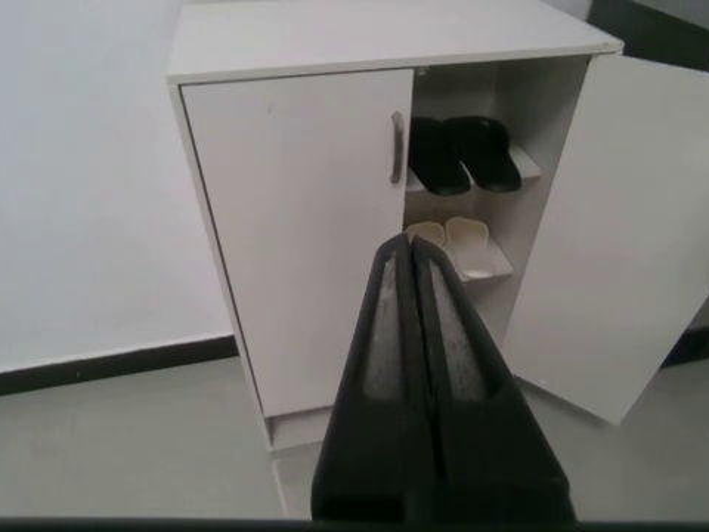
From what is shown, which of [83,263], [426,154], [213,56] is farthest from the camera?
[83,263]

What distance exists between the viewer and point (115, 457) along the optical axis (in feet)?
3.470

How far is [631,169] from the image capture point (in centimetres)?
64.8

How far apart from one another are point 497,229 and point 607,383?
14.00 inches

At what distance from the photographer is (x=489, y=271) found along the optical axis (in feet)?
3.009

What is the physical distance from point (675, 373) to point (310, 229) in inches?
43.71

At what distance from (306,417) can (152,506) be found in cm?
34.8

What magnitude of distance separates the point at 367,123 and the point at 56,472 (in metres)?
0.997

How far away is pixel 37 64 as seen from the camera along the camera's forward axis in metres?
0.730

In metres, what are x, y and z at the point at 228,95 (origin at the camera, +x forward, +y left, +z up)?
(0.505, 0.129, 0.175)

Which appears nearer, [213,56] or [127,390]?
[213,56]

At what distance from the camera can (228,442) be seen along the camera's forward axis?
3.549ft

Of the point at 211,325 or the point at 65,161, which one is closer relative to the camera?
the point at 65,161

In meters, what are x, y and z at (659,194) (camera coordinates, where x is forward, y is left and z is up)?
(0.645, -0.416, 0.098)

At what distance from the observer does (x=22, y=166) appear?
0.824m

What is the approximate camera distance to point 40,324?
1059mm

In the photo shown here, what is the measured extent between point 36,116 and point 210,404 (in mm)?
691

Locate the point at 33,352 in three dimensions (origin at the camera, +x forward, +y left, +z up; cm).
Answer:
(110.8, 72.1, -19.5)

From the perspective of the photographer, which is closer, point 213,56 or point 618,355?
point 213,56

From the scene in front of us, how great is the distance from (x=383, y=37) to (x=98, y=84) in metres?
0.473

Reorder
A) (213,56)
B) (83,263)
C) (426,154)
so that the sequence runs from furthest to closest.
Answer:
(83,263) > (426,154) > (213,56)

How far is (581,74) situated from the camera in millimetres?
633

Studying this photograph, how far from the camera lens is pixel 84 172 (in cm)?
85.2
